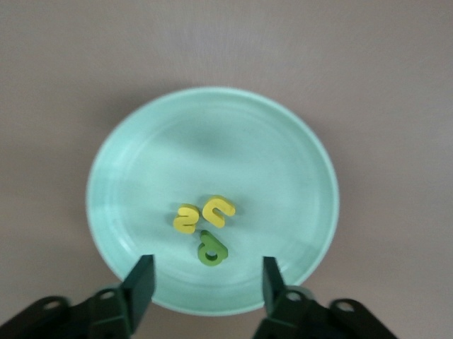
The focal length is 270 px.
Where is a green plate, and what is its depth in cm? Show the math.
Location: (197, 144)
Edge pixels: (106, 262), (317, 138)
Size in the image = √((317 − 106)² + (262 − 138)²) = 245 px
True size ≈ 19.7 cm
Depth = focal length × true size / size in the image = 270 × 19.7 / 245 = 21.7 cm
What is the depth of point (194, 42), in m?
0.20
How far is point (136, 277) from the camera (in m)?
0.13
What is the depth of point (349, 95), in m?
0.22
